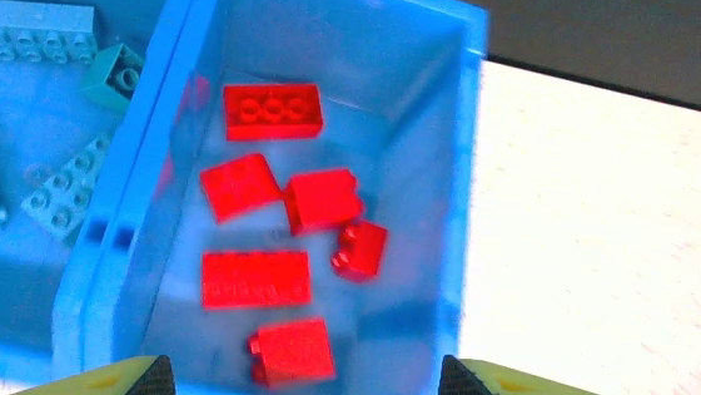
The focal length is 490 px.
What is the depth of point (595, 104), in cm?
41.6
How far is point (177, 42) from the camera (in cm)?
22.5
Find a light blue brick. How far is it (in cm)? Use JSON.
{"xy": [31, 31], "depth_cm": 29.8}
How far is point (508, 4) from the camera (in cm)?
35.3
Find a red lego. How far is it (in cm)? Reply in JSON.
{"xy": [259, 110], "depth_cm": 31.9}
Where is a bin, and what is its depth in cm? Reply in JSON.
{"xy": [391, 50], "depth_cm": 29.6}
